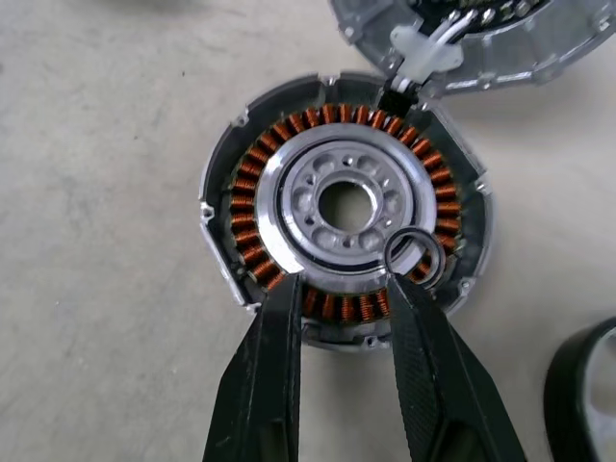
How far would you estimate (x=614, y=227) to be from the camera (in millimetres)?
141

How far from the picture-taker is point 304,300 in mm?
112

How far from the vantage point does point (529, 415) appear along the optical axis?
120mm

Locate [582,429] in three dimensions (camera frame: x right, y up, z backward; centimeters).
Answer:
(7.6, -5.5, -10.2)

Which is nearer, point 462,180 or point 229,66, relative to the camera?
point 462,180

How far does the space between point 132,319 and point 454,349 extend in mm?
101

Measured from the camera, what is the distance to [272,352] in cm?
6.9

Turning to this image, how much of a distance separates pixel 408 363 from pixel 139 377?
8.7 centimetres

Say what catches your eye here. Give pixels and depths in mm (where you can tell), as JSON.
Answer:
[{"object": "motor housing", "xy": [345, 207], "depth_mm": 136}, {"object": "small black O-ring", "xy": [416, 256]}]

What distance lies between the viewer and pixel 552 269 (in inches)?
5.29

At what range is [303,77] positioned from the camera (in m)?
0.13

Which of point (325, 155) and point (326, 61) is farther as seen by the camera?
point (326, 61)

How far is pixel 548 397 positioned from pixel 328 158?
0.10m

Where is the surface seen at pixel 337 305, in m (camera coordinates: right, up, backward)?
(0.010, -0.023, -0.112)

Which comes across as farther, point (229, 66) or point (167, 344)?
point (229, 66)

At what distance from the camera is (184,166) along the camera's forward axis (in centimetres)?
14.3

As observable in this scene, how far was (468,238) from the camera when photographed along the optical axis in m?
0.12

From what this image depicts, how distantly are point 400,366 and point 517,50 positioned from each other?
3.84 inches
